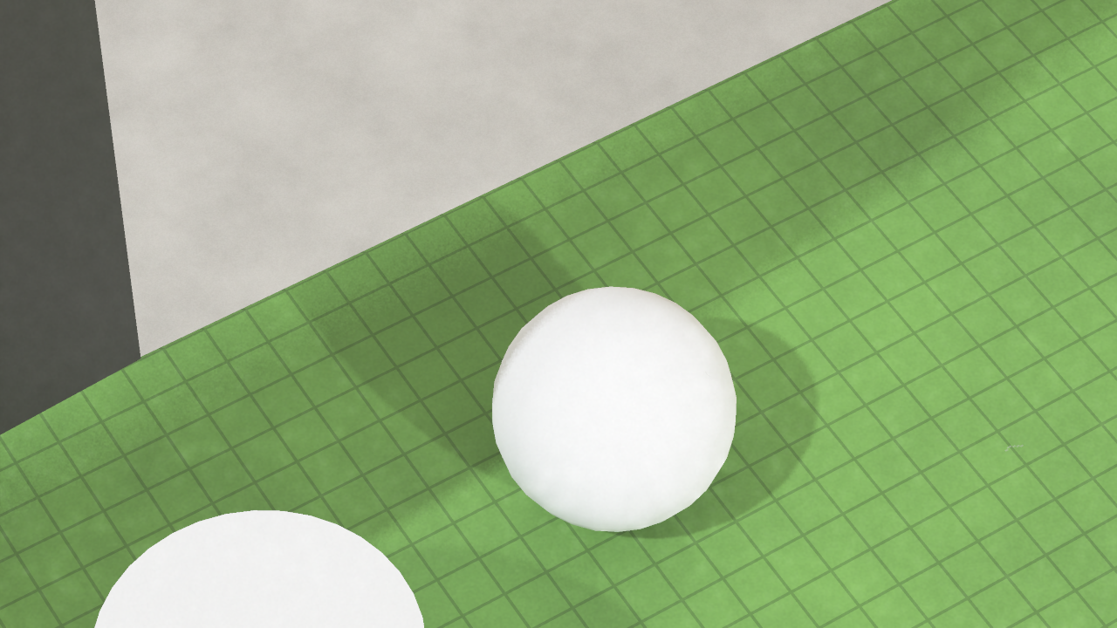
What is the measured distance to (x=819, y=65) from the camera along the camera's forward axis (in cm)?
73.8

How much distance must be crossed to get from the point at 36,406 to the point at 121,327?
0.019 m

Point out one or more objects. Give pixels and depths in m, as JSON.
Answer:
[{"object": "ball", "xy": [613, 409], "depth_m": 0.629}]

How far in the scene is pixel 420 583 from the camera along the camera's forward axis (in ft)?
2.151

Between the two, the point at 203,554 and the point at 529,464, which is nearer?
the point at 203,554

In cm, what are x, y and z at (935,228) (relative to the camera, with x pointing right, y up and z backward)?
(8.0, 1.8, -71.1)

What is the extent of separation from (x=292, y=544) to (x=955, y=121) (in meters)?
0.443

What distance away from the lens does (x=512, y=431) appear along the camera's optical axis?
2.097ft

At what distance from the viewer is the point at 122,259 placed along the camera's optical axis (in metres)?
0.526

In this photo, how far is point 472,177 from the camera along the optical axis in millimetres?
1602

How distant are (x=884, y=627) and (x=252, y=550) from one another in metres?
0.362

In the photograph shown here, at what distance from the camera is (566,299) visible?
64.8 cm

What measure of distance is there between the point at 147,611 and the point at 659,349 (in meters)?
0.338

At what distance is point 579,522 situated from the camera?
64.5 cm

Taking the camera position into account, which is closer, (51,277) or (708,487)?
(51,277)

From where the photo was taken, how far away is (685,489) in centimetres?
64.0

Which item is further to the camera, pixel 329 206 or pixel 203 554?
pixel 329 206

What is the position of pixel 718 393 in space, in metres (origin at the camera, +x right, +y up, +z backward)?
(0.031, -0.015, -0.639)
